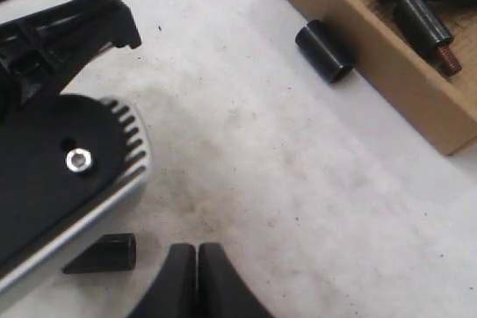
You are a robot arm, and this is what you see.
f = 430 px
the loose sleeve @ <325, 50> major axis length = 3.7 centimetres.
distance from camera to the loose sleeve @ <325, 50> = 24.1 centimetres.
